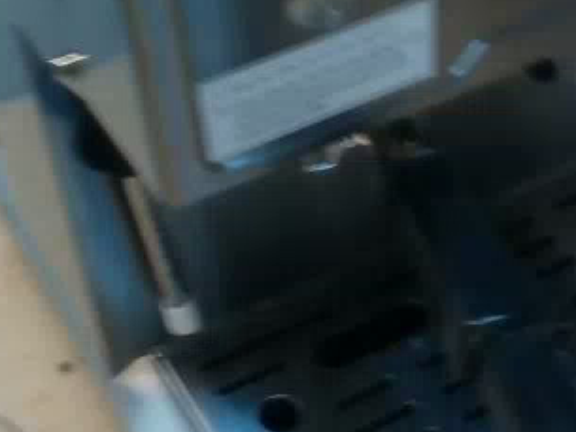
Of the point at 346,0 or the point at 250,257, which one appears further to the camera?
the point at 250,257

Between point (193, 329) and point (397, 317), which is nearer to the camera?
point (193, 329)

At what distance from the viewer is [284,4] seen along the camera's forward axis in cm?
27.2

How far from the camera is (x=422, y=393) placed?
0.459 m

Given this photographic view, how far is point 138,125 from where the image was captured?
0.286 meters

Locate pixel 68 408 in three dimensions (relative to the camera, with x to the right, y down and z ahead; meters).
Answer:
(-0.102, 0.090, 0.534)

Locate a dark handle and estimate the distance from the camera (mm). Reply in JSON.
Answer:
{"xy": [507, 357], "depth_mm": 292}

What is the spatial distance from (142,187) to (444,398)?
5.86 inches

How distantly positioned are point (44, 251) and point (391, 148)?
0.224m

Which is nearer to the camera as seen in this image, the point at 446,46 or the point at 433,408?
the point at 446,46

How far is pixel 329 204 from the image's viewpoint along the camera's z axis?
0.481 metres

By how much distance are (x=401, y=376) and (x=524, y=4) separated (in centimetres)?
19.6

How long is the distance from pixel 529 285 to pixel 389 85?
0.065 m

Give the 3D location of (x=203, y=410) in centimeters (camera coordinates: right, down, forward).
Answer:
(-3.4, 7.8, 45.9)

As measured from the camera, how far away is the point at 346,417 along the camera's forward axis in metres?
0.452

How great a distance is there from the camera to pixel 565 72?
51.5cm

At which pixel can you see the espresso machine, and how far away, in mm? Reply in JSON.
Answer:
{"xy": [299, 36], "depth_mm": 280}

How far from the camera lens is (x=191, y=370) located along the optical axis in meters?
0.473

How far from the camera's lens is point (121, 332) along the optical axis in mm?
472
